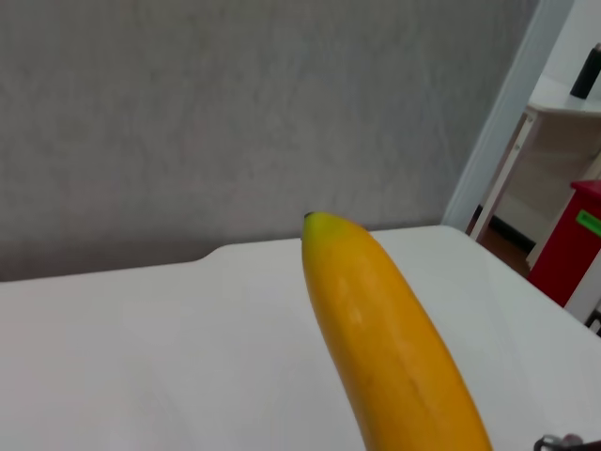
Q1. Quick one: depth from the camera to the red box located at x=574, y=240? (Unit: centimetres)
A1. Roughly 149.4 centimetres from the viewpoint.

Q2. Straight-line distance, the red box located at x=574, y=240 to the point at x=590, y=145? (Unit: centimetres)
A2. Estimated: 44.7 centimetres.

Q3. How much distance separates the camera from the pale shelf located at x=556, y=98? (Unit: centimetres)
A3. It's about 154.5 centimetres away.

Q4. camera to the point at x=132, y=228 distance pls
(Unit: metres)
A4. Close to 0.591 metres.

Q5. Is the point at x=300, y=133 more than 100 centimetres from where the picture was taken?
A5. no

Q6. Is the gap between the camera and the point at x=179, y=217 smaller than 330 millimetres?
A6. no

